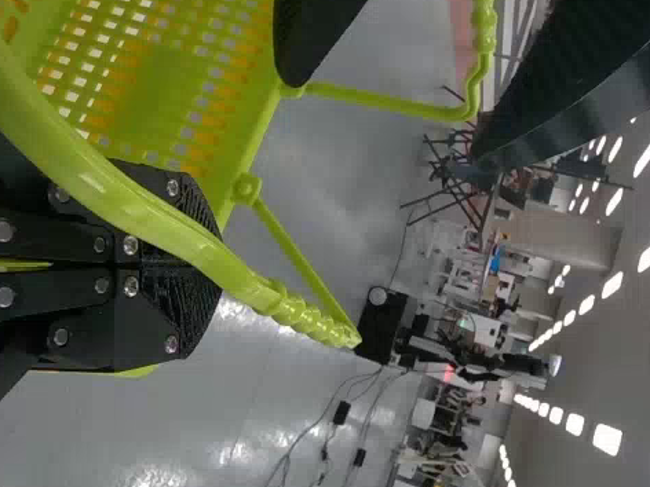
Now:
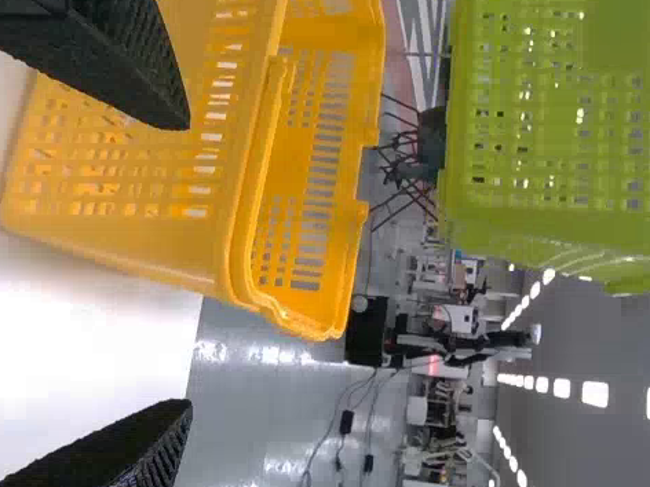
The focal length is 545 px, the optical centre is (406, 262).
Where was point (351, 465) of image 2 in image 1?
[339, 457]
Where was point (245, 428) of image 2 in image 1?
[222, 401]
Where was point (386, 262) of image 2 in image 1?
[418, 258]
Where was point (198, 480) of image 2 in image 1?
[156, 447]
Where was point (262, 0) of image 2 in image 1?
out of view
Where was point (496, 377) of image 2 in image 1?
[513, 396]
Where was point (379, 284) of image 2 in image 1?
[406, 279]
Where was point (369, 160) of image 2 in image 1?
[418, 152]
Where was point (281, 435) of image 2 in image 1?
[264, 414]
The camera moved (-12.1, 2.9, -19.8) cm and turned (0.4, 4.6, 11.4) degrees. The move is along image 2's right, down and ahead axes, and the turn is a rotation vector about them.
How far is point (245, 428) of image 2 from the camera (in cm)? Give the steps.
In image 1: (222, 401)
Lens distortion: small
Without the rotation = (222, 401) rotated by (-0.4, -4.6, -11.4) degrees = (205, 448)
Parallax in x = 205 − 245 = -40 px
Pixels from centre = 205 − 406 = -201 px
Depth = (focal length × move right − pixels from centre × move ahead) / parallax = (545 × (-12.1) − (-201) × (-19.8)) / (-40) = (-6594.5 − 3979.8) / (-40) = -10574.3 / (-40) = 264.4 cm
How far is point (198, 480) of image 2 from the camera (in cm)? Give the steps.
In image 1: (156, 447)
Lens distortion: small
Without the rotation = (156, 447) rotated by (-0.4, -4.6, -11.4) degrees = (145, 511)
Parallax in x = 145 − 198 = -53 px
Pixels from centre = 145 − 406 = -261 px
Depth = (focal length × move right − pixels from centre × move ahead) / parallax = (545 × (-12.1) − (-261) × (-19.8)) / (-53) = (-6594.5 − 5167.8) / (-53) = -11762.3 / (-53) = 221.9 cm
